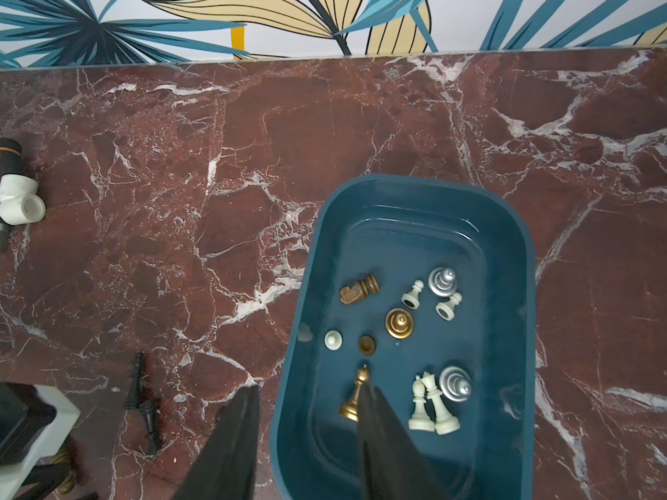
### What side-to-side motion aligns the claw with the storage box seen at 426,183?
Right by 0.100m.

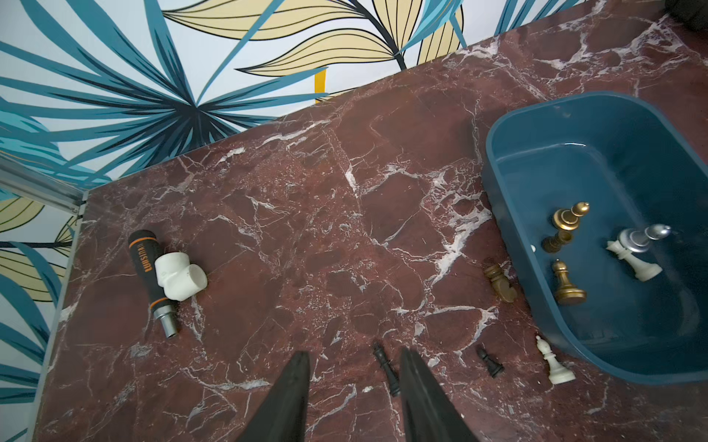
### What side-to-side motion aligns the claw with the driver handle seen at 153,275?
Left by 0.263m.

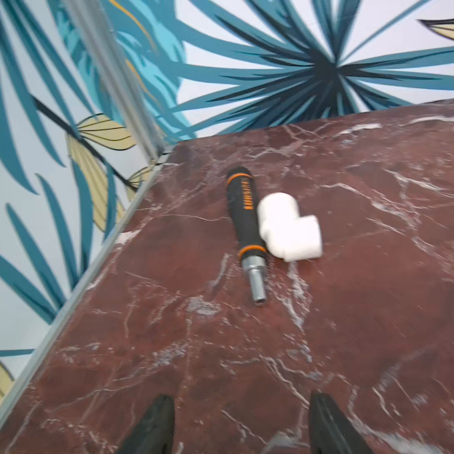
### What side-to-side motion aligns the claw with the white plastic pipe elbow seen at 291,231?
Right by 0.043m.

